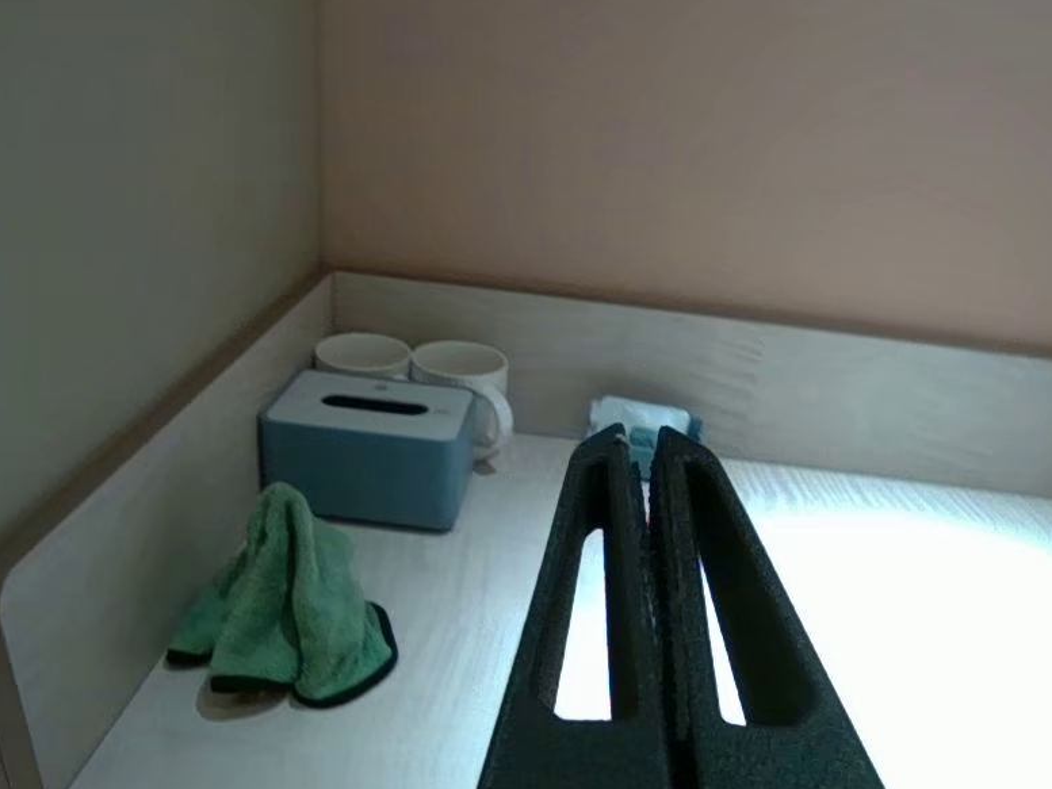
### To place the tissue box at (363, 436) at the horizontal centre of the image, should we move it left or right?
Right.

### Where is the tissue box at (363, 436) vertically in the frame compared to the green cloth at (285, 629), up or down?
Up.

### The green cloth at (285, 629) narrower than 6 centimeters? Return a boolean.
False

